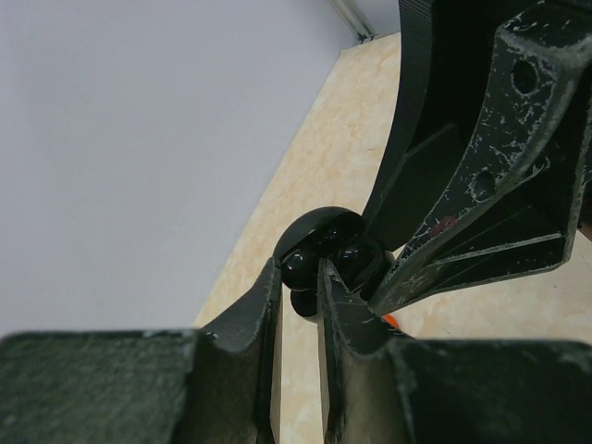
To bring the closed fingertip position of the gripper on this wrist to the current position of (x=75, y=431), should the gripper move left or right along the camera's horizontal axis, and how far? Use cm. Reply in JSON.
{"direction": "left", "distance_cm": 2.0}

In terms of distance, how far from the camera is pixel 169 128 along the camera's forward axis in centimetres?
62.9

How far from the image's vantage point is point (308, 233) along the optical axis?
5.81 inches

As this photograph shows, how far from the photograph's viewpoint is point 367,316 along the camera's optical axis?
0.089 meters

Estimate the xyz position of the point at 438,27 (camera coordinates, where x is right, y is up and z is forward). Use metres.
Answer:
(0.041, 0.059, 0.107)

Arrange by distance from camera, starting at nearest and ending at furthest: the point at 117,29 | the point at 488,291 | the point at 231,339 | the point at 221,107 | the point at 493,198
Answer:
the point at 231,339
the point at 493,198
the point at 488,291
the point at 117,29
the point at 221,107

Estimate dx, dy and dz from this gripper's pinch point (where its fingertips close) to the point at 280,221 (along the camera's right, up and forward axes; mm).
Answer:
(-38, 21, 516)

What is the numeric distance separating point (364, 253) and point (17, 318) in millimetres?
616

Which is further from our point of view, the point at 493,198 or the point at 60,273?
the point at 60,273

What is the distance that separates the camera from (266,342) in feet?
0.250

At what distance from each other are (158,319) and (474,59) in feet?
2.236

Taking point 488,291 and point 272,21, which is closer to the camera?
point 488,291

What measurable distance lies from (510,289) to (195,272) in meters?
0.540

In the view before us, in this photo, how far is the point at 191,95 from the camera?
0.642 m

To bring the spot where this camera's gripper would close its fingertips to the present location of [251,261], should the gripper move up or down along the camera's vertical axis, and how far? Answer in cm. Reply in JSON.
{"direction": "down", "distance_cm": 5.2}

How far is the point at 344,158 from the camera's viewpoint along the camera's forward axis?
2.041 feet

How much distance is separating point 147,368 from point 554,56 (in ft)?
0.294

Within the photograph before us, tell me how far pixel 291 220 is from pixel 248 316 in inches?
21.80

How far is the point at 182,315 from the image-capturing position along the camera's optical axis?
2.286 ft

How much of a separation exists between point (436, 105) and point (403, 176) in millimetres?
29

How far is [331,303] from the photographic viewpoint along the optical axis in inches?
3.83

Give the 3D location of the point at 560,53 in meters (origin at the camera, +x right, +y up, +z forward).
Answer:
(0.052, 0.034, 0.071)

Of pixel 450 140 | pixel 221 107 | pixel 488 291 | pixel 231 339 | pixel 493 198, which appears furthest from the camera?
pixel 221 107

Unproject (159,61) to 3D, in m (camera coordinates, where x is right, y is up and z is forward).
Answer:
(-0.237, 0.270, 0.601)

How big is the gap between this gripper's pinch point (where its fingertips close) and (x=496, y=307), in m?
0.278

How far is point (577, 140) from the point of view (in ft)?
0.299

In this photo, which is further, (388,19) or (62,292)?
(388,19)
